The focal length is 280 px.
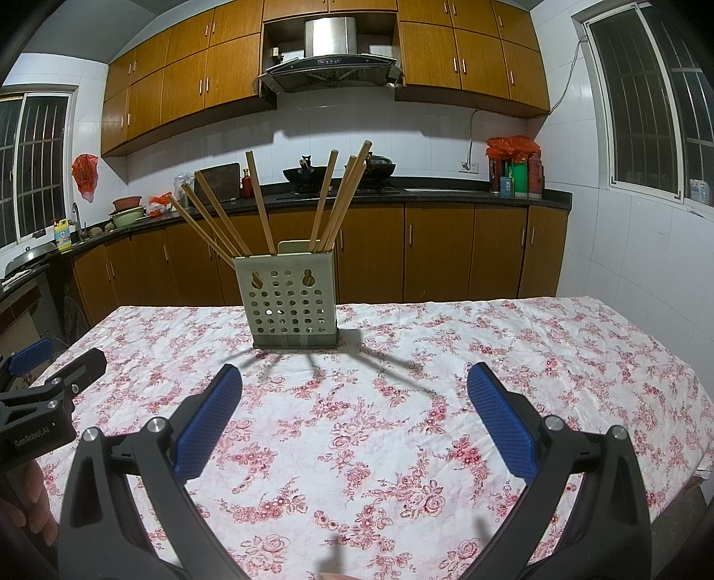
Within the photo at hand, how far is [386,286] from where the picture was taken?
5.327ft

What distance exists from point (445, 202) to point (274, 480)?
4.960 feet

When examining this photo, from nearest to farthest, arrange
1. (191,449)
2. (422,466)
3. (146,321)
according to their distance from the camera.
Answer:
(191,449) → (422,466) → (146,321)

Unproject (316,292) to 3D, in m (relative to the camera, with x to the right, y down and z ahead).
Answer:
(-0.051, 0.001, 0.358)

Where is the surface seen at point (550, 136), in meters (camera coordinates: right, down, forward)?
(1.457, -1.151, 1.404)

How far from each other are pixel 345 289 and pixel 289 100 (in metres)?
1.500

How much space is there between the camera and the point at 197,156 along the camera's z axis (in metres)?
1.805

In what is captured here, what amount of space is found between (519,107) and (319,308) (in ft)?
7.048

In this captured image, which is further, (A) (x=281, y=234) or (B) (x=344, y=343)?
(A) (x=281, y=234)

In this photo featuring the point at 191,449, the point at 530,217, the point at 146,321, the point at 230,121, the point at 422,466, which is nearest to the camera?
the point at 191,449

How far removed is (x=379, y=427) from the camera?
0.255 m

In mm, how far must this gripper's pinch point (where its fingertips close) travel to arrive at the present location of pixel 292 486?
157

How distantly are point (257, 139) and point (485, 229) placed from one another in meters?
1.755

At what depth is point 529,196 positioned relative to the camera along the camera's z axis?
166.7 cm

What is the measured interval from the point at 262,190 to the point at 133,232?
3.481ft

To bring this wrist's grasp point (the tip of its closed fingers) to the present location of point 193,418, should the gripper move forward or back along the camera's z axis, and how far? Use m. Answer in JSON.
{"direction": "back", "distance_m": 0.060}

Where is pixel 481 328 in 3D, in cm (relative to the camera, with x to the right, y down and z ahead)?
(21.3, 6.3, 42.4)

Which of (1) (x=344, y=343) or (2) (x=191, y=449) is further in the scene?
(1) (x=344, y=343)

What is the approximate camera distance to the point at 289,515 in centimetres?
16.2

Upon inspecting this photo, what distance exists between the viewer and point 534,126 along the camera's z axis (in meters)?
1.552

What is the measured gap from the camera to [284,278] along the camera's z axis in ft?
1.134

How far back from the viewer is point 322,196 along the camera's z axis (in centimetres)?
27.1

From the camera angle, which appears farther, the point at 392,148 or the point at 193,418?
the point at 392,148

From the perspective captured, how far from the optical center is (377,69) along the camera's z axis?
1.329 m

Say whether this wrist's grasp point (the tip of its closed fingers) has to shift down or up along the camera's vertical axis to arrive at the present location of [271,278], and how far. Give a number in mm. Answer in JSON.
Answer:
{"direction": "up", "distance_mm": 53}

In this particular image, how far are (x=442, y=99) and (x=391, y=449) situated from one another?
212.2 centimetres

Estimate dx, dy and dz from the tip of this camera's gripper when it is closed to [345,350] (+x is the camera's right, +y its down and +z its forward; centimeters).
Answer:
(-1.5, 4.8, 25.9)
